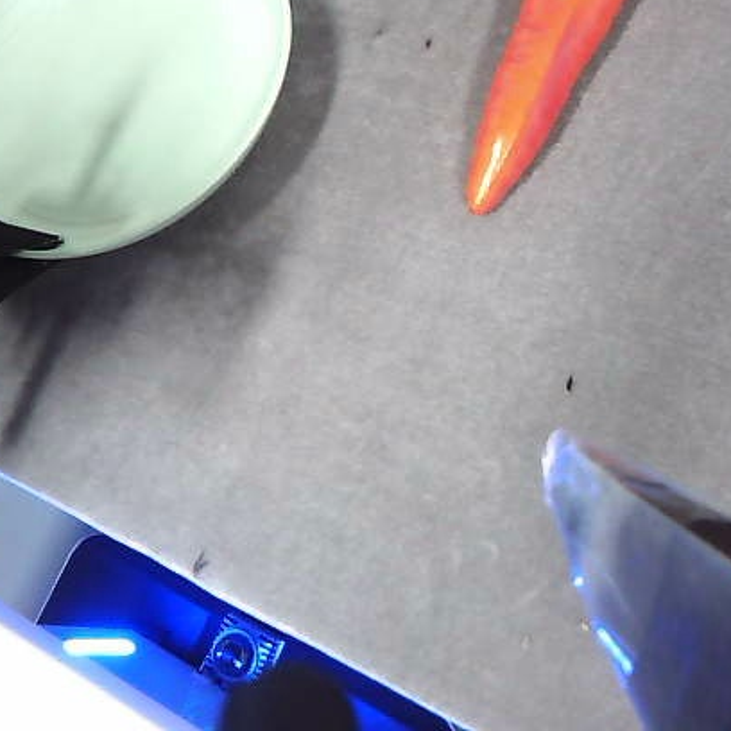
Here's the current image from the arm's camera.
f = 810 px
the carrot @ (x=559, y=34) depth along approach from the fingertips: 9 inches.
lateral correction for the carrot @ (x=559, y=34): Right.
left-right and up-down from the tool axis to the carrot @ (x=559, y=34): 4 inches right, 2 inches up.
